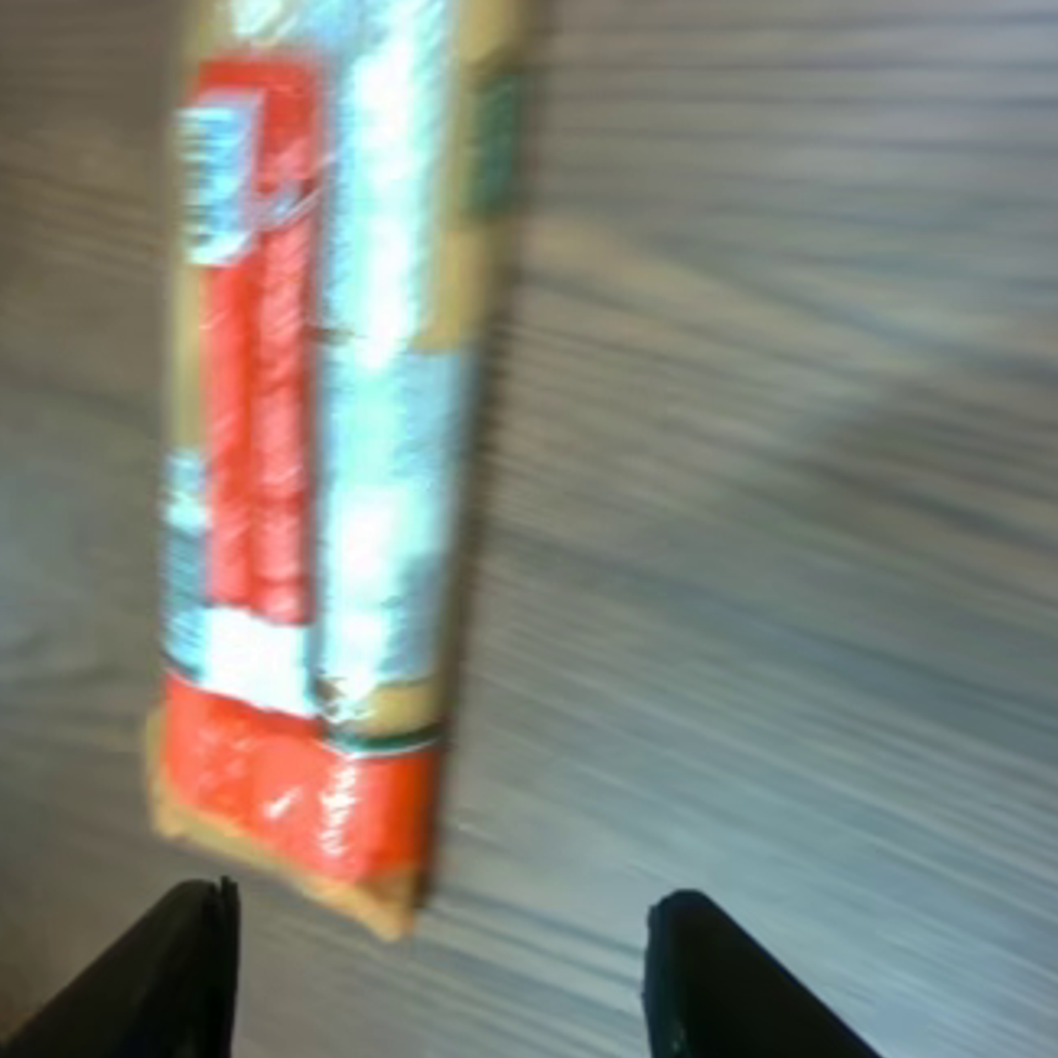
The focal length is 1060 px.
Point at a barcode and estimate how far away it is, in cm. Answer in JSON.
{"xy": [216, 138], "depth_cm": 22.3}
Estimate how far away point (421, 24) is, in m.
0.206
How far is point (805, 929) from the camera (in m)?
0.247
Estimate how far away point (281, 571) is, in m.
0.251
